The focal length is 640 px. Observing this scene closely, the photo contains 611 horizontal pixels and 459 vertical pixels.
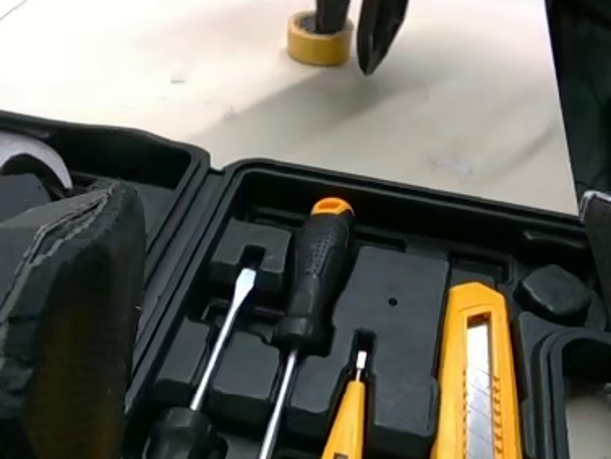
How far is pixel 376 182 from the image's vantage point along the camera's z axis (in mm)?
290

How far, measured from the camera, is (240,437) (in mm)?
219

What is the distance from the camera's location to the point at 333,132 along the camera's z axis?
37.8 cm

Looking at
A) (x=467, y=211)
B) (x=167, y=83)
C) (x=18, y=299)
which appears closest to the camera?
(x=18, y=299)

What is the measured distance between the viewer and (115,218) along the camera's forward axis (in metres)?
0.083

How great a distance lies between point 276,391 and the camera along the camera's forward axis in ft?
0.725

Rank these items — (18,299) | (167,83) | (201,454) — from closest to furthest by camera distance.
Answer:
1. (18,299)
2. (201,454)
3. (167,83)

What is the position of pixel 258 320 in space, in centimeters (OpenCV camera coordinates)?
(-1.9, 3.6, 25.1)

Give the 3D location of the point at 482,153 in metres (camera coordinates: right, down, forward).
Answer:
(0.105, -0.045, 0.378)

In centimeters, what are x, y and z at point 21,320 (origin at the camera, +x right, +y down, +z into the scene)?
(-2.7, 0.9, 6.0)

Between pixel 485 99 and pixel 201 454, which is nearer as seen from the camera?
pixel 201 454

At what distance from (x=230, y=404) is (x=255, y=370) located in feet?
0.049

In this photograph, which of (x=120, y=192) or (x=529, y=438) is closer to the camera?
(x=120, y=192)

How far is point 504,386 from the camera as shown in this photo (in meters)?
0.227

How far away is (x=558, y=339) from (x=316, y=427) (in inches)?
3.84

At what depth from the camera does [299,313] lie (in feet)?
0.789

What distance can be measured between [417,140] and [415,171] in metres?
0.033

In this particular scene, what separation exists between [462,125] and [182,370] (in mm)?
254

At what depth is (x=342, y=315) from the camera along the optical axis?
246mm

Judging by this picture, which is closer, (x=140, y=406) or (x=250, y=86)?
(x=140, y=406)

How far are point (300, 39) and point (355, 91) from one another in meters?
0.051

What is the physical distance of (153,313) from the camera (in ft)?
0.758

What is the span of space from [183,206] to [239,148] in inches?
3.67
